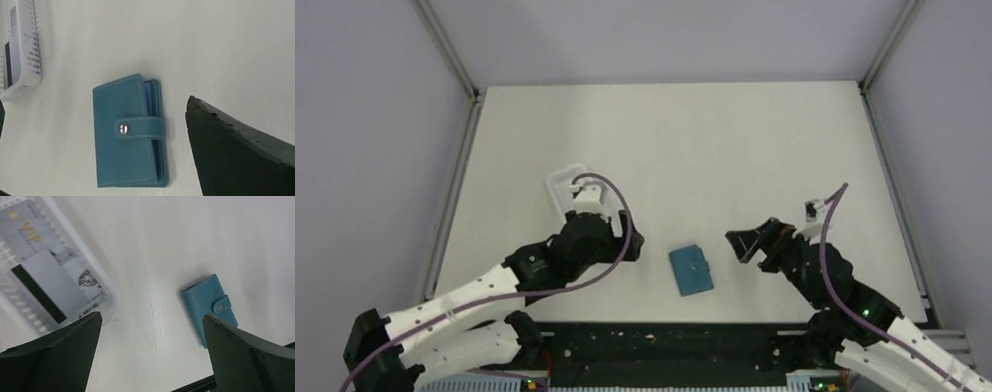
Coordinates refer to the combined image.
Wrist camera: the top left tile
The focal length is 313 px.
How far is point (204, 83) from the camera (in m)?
0.285
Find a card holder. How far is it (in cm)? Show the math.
Position in the image: (130, 141)
Edge pixels: (127, 77), (133, 186)
Span in the image = sqrt((133 - 127)**2 + (186 - 77)**2) = 109 px
Actual span ~ 10.6 cm
Depth = focal length * actual span / span in the image = 313 * 10.6 / 109 = 30.4 cm
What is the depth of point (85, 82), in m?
0.387
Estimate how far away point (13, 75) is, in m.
0.481
